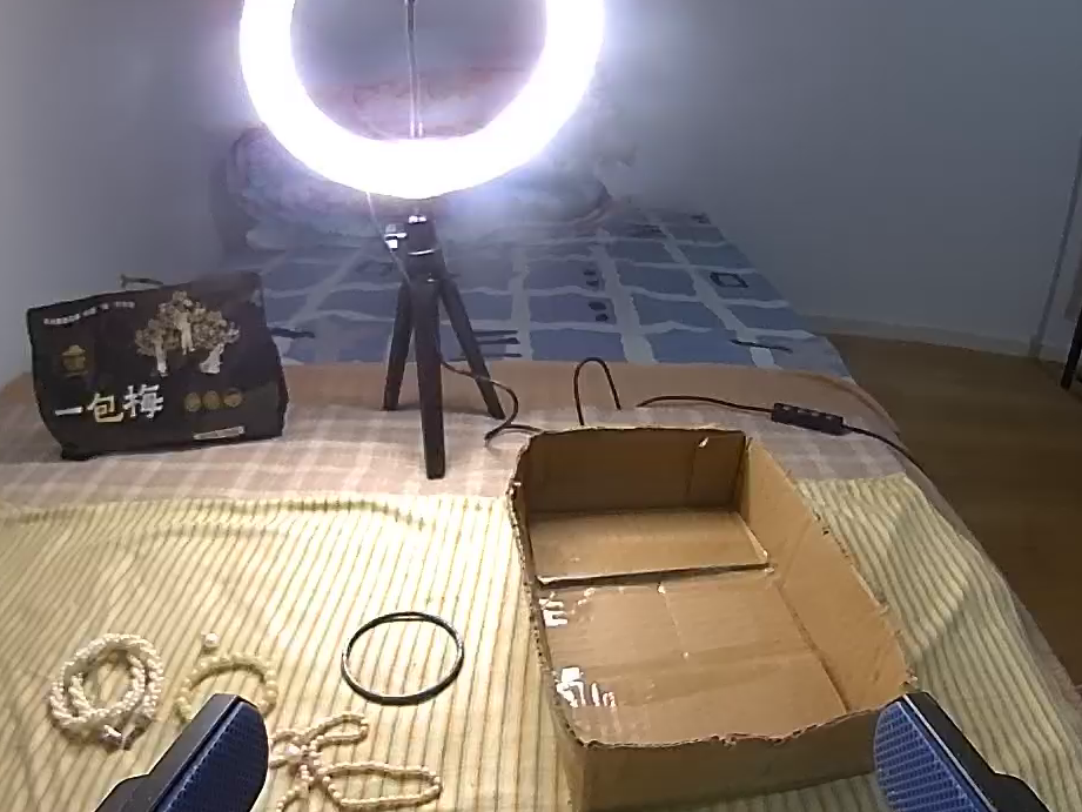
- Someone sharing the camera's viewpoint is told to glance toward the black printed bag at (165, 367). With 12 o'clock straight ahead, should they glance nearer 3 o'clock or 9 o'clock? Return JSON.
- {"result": "9 o'clock"}
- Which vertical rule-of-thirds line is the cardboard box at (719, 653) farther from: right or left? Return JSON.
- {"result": "left"}
